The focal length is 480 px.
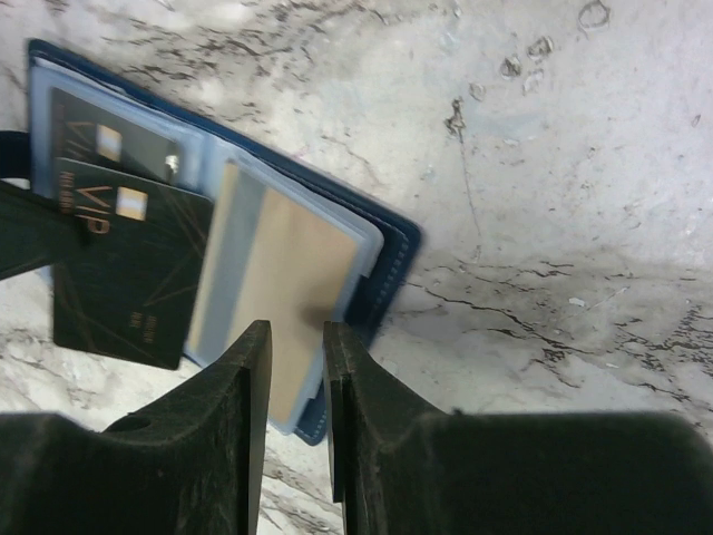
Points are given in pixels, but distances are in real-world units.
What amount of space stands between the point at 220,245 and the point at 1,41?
0.410ft

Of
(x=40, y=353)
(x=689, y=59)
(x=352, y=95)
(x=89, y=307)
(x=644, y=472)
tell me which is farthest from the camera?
(x=40, y=353)

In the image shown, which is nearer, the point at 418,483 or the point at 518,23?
the point at 418,483

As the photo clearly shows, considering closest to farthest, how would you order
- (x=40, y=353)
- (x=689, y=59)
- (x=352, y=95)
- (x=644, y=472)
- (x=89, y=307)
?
(x=644, y=472)
(x=689, y=59)
(x=352, y=95)
(x=89, y=307)
(x=40, y=353)

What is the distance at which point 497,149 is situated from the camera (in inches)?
4.96

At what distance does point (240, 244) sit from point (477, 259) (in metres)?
0.08

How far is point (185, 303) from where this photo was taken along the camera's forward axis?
18.3 centimetres

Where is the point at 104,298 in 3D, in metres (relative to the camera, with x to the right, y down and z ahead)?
(-0.096, 0.012, 0.177)

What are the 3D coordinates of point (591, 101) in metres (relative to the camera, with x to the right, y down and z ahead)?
(0.053, -0.038, 0.114)

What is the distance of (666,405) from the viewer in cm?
13.4

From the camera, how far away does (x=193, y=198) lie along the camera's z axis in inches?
6.37

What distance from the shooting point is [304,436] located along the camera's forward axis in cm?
19.6

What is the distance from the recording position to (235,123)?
0.15 m

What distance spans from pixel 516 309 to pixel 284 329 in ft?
0.26

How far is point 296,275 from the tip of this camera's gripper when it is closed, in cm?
2.1

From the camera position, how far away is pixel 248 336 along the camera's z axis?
127 millimetres

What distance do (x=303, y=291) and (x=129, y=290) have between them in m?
0.07

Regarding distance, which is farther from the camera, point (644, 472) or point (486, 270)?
point (486, 270)

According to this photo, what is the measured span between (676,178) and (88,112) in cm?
17.5

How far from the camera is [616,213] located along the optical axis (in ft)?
0.40

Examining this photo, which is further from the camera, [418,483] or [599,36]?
[599,36]

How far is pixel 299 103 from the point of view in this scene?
0.14 meters

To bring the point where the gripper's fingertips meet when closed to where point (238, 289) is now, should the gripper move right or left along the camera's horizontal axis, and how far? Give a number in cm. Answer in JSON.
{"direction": "left", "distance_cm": 2.5}

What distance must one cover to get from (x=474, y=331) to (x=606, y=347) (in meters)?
0.04

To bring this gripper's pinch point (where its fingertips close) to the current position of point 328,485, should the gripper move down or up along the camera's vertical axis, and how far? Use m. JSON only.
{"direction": "down", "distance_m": 0.074}

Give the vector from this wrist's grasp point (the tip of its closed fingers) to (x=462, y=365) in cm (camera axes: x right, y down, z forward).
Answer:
(5.1, 1.1, 0.7)

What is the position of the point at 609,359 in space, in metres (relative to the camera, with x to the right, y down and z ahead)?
(0.069, 0.025, 0.136)
